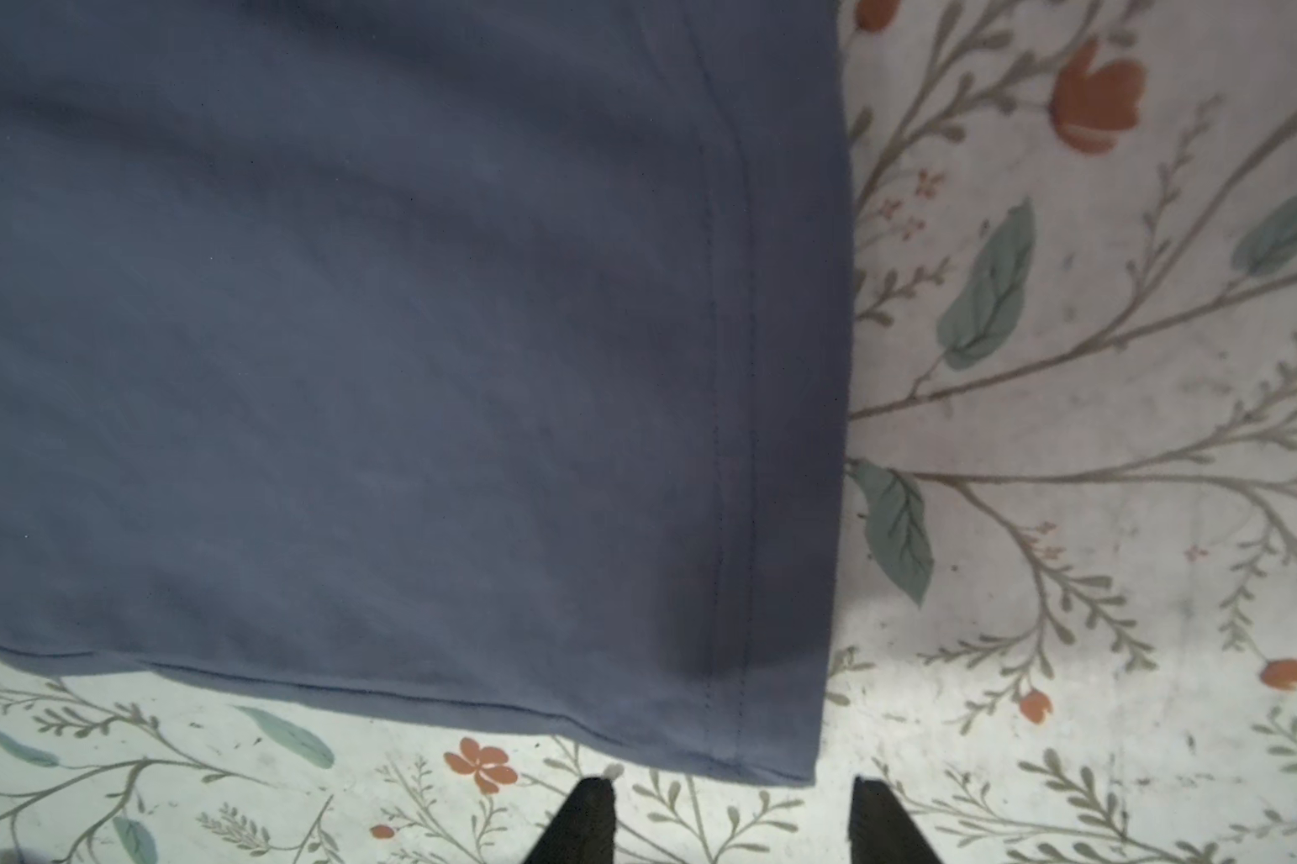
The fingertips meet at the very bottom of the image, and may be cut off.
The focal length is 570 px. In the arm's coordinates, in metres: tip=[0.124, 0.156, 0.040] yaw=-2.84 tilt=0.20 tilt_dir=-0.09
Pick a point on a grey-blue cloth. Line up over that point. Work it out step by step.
Grey-blue cloth: pixel (394, 285)
Spot straight below the gripper: (760, 690)
Offset right in the image ≈ -0.063 m
Offset up in the image ≈ 0.077 m
Image right, in the arm's axes = (cos(yaw), sin(yaw)) = (cos(-2.84), sin(-2.84)) = (-0.955, -0.297)
Image up, in the arm's axes = (-sin(yaw), cos(yaw)) = (0.297, -0.955)
Move = offset right * image right + offset up * image up = -0.063 * (-0.955, -0.297) + 0.077 * (0.297, -0.955) = (0.083, -0.055) m
Goal = tip + move = (0.124, 0.156) + (0.083, -0.055) = (0.207, 0.101) m
Distance to move = sqrt(0.083^2 + (-0.055)^2) = 0.100 m
Lined up before the move (within 0.02 m)? 0.100 >= 0.02, so no
